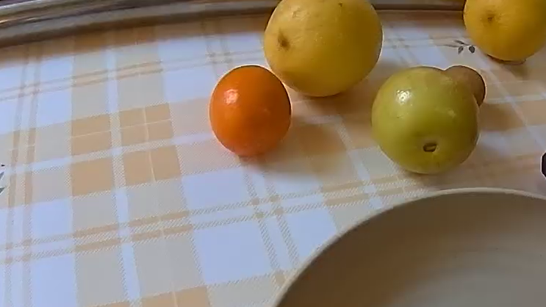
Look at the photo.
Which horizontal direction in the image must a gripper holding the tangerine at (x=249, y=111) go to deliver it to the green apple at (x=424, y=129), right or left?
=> right
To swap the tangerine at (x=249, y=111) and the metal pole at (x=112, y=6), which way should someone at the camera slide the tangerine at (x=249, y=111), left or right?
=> left
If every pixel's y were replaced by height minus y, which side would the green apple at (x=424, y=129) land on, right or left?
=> right
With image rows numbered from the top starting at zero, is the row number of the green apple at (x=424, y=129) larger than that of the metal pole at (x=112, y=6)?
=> yes
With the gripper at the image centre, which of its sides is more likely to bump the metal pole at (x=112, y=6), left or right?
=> left
